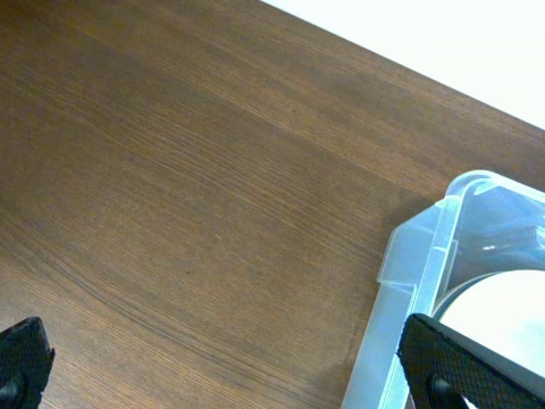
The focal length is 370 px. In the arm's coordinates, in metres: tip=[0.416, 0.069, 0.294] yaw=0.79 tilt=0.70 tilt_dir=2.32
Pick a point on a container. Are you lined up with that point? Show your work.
Container: pixel (499, 227)
Where the gripper would land, going straight down: (218, 305)
Error right in the image ≈ 0.270 m
Error up in the image ≈ 0.075 m
Image right, in the arm's axes = (cos(yaw), sin(yaw)) = (cos(0.79), sin(0.79)) = (0.704, 0.710)
Image up, in the arm's axes = (-sin(yaw), cos(yaw)) = (-0.710, 0.704)
Move = error right * image right + error up * image up = 0.270 * (0.704, 0.710) + 0.075 * (-0.710, 0.704) = (0.137, 0.244) m
Target = tip + move = (0.416, 0.069) + (0.137, 0.244) = (0.553, 0.313) m
Distance to move = sqrt(0.137^2 + 0.244^2) = 0.280 m
Lined up (within 0.02 m)? 0.280 >= 0.02, so no
